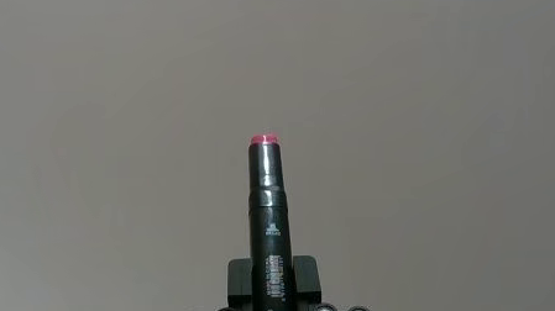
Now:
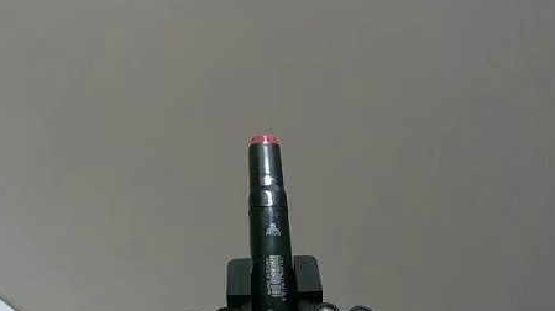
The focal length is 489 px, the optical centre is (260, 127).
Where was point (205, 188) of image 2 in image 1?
[174, 207]
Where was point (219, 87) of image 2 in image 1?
[185, 113]
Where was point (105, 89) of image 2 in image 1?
[79, 113]
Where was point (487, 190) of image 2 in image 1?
[422, 211]
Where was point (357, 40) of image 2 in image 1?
[308, 73]
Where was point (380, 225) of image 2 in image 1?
[330, 242]
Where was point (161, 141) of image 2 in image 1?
[132, 163]
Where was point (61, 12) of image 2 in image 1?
[35, 39]
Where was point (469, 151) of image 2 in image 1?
[406, 176]
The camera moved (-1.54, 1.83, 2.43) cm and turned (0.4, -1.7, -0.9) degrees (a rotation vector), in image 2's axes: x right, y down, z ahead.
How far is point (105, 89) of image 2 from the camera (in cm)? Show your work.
Match in image 1: (79, 113)
Lens distortion: small
Corrected for the turn = (79, 113) rotated by (-0.4, 1.7, 0.9) degrees = (96, 114)
Disparity in y = 114 − 89 = 25 px
Pixels from centre = 114 − 127 = -13 px
Depth = (focal length × move down − pixels from centre × move ahead) ÷ disparity = (489 × 1.83 − (-13) × 2.43) ÷ 25 = (894.87 − (-31.59)) ÷ 25 = 926.46 ÷ 25 = 37.1 cm
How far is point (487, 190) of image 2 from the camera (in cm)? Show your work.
Match in image 1: (422, 211)
Lens distortion: small
Corrected for the turn = (422, 211) rotated by (-0.4, 1.7, 0.9) degrees = (437, 218)
Disparity in x = 437 − 487 = -50 px
Pixels from centre = 437 − 260 = 177 px
Depth = (focal length × move right − pixels from centre × move ahead) ÷ disparity = (489 × (-1.54) − 177 × 2.43) ÷ (-50) = (-753.06 − 430.11) ÷ (-50) = -1183.17 ÷ (-50) = 23.7 cm
